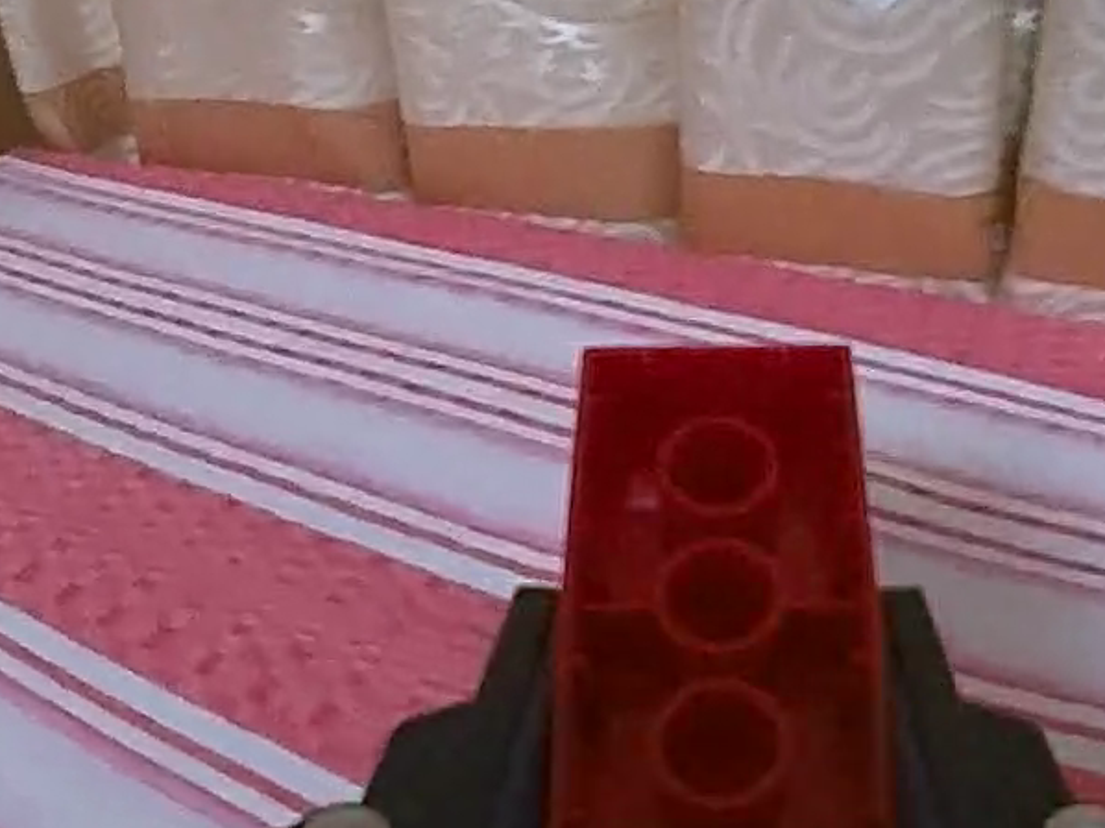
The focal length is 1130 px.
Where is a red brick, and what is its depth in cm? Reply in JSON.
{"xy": [717, 647], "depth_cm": 10.4}
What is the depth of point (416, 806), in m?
0.085
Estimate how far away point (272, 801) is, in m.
0.173
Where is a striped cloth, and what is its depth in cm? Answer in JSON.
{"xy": [12, 555], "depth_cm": 21.5}
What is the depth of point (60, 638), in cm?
19.7
